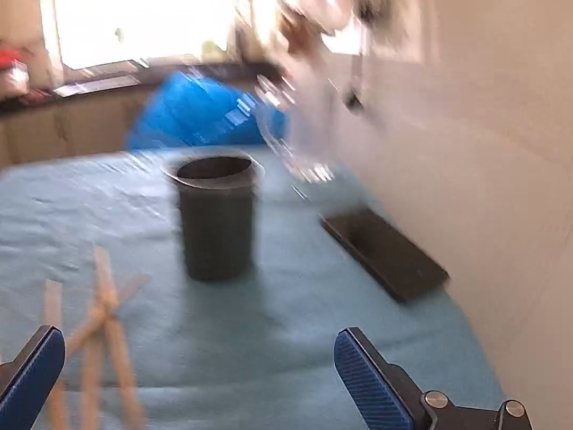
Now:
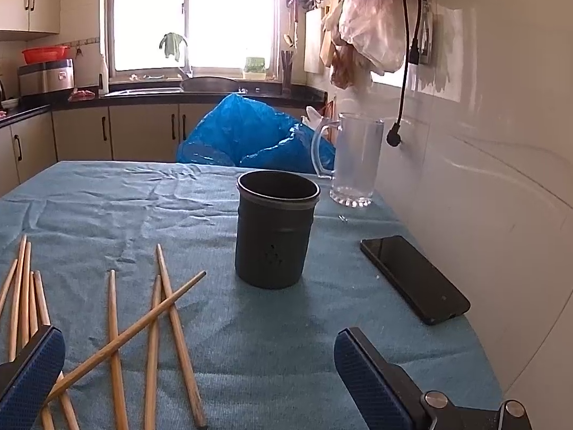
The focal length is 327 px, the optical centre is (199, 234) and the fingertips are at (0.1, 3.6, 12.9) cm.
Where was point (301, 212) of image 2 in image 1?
[240, 199]
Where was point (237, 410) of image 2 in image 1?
[185, 428]
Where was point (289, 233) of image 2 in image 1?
[231, 222]
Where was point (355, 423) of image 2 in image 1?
out of view
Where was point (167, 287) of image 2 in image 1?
[109, 294]
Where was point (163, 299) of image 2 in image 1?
[106, 307]
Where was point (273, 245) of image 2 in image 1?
[216, 236]
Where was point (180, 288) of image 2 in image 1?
[122, 294]
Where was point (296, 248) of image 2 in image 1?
[241, 236]
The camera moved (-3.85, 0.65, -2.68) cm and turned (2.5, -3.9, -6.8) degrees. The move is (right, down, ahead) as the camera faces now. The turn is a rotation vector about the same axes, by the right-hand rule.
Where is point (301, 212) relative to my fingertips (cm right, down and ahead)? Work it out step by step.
Same point in image 1: (240, 199)
Lens distortion: too large to triangulate
Depth ≈ 28.1 cm
Right of the camera ≈ 9.1 cm
Down from the camera ≈ -2.0 cm
From the fingertips = (right, down, depth) - fingertips = (9.1, -2.0, 28.1) - (0.1, 3.6, 12.9) = (9.0, -5.6, 15.2) cm
Between the fingers? no
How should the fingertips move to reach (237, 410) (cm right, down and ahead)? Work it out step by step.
Same point in image 1: (185, 428)
Lens distortion: too large to triangulate
Depth ≈ 20.1 cm
Right of the camera ≈ 2.7 cm
Down from the camera ≈ 12.2 cm
From the fingertips = (right, down, depth) - fingertips = (2.7, 12.2, 20.1) - (0.1, 3.6, 12.9) = (2.6, 8.6, 7.2) cm
Between the fingers? no
